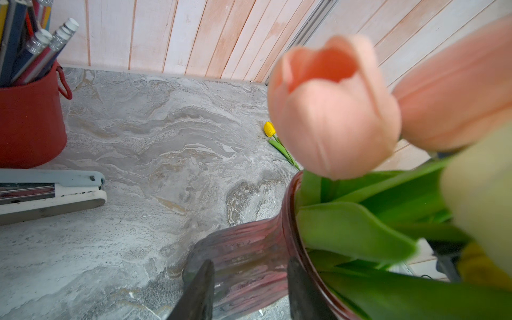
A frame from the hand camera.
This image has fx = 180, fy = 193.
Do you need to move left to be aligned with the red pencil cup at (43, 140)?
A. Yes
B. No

A

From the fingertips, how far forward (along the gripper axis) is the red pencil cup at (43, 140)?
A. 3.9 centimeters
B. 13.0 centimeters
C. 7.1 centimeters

B

